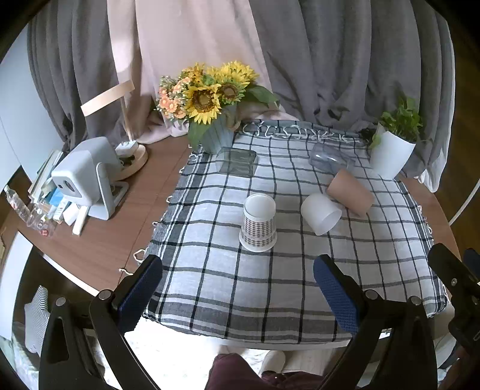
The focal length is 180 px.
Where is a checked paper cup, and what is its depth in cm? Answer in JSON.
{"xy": [257, 236], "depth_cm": 29.9}
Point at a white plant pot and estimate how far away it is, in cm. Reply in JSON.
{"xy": [389, 156], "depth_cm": 38.7}
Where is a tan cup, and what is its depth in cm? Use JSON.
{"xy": [344, 188], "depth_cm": 35.0}
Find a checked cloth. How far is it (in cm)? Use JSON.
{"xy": [219, 289], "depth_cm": 28.6}
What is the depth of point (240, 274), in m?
0.302
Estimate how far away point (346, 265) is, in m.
0.290
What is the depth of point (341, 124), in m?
0.520
